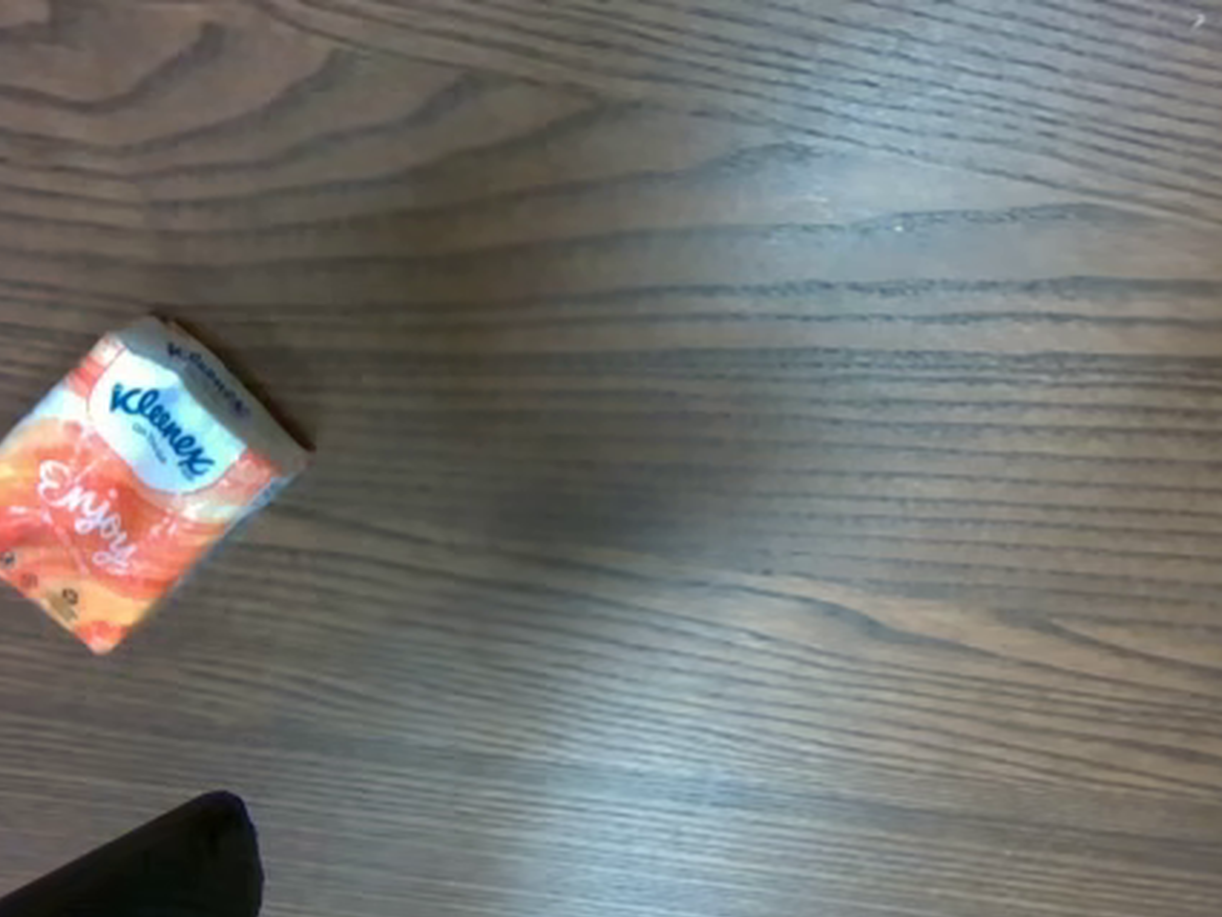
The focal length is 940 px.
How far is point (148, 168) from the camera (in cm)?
23.4
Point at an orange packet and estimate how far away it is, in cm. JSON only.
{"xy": [110, 481], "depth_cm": 23.1}
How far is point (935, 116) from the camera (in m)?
0.242
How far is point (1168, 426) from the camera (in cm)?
27.2
